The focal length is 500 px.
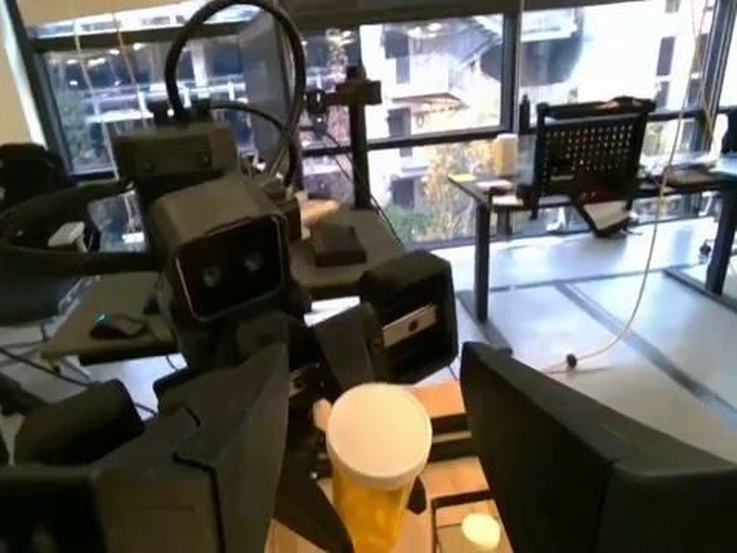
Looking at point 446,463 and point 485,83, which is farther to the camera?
point 485,83

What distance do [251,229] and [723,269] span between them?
134.45 inches

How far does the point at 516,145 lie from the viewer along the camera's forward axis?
2.699 meters

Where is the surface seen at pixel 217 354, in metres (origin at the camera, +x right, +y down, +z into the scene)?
(-0.062, 0.031, 0.198)

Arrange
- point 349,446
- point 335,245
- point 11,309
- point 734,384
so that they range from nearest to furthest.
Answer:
point 349,446, point 335,245, point 11,309, point 734,384

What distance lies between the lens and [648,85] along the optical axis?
3.830 metres

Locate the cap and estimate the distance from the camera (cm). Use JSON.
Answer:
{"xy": [373, 430], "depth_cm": 12.6}

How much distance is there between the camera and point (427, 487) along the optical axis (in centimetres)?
67.1

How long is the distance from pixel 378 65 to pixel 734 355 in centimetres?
270.7

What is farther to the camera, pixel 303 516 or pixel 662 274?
pixel 662 274

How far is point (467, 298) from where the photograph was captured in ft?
10.109

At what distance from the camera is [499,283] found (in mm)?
3297

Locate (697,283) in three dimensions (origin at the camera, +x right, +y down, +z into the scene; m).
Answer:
(1.977, 0.042, 3.110)

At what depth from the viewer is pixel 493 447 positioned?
0.091 metres

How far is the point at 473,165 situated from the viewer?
3760 millimetres

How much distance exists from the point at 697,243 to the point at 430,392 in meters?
3.583

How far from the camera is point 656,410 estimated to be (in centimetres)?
209.4

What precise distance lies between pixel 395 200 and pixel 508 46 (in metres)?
1.338
